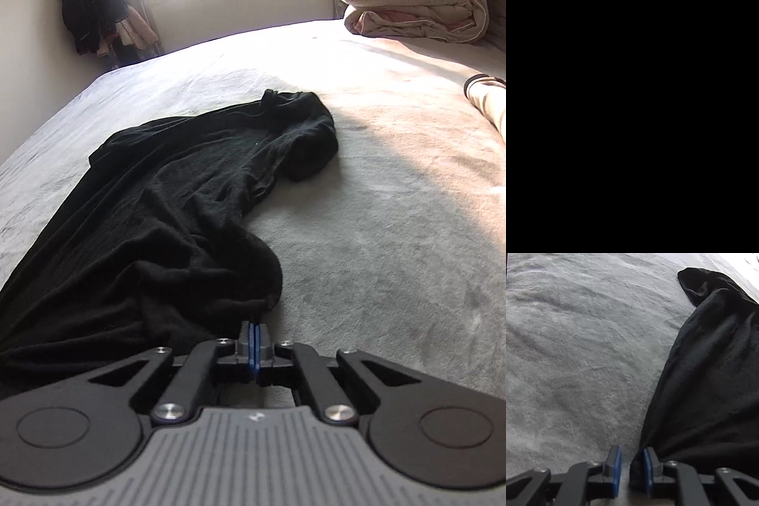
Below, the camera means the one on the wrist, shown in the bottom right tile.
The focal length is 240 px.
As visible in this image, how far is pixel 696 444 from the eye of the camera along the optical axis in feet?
0.609

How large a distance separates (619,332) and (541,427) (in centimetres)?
12.5

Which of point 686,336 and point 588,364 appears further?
point 686,336

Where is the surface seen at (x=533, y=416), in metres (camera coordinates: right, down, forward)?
(-0.066, 0.024, 0.152)

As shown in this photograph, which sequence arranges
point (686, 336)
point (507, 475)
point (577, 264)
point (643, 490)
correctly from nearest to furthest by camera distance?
1. point (507, 475)
2. point (643, 490)
3. point (686, 336)
4. point (577, 264)

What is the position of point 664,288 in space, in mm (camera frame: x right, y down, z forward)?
(47, -136, 343)

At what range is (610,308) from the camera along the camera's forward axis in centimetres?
25.7

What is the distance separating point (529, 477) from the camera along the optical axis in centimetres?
8.0

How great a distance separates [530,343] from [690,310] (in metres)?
0.228

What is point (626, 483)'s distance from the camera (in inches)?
5.74

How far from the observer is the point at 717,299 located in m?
0.342

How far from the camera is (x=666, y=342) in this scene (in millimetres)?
254

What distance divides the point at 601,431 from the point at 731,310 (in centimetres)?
30.7

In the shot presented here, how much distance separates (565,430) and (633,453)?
5.0 cm

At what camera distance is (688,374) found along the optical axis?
8.70 inches

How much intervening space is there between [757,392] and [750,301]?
8.96 inches

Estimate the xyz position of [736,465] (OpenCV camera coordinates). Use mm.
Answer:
(87, 70, 179)

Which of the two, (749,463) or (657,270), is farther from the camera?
(657,270)

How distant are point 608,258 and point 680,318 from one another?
0.520 ft

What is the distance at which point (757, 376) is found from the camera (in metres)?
0.290

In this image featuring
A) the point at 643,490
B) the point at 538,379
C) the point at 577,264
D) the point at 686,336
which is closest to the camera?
the point at 643,490

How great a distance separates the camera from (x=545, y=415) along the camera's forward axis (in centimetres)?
15.6

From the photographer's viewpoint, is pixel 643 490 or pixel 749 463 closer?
pixel 643 490
